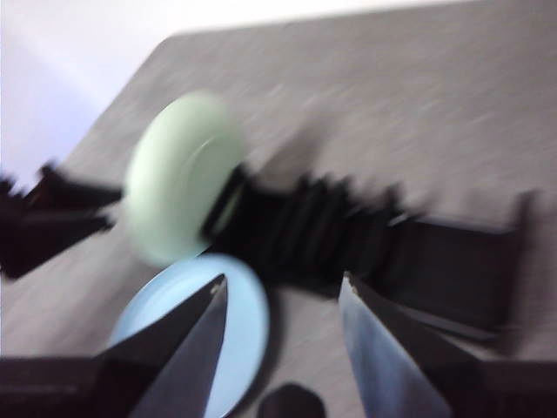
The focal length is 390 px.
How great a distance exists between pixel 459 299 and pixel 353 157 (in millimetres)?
221

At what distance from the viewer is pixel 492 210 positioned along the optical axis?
39.2 centimetres

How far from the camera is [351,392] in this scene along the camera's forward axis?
35.5 cm

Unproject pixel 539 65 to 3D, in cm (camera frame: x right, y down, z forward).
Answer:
(29.9, -16.8, 46.4)

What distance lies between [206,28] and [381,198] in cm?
66.0

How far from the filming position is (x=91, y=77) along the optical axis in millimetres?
1206

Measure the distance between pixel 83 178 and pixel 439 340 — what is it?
779mm

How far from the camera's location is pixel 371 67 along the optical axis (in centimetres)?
58.5

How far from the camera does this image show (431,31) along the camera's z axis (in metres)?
0.57

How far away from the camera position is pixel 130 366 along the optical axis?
6.6 cm

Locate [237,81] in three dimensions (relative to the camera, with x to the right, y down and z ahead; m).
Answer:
(-0.088, -0.230, 0.714)

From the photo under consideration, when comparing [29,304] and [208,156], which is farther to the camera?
[29,304]

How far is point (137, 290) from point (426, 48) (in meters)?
0.52

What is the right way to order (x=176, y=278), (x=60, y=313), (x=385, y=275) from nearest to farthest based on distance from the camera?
(x=385, y=275) < (x=176, y=278) < (x=60, y=313)

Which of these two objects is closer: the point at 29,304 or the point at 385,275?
the point at 385,275

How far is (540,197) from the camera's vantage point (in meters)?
0.38

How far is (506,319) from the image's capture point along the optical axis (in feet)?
0.90
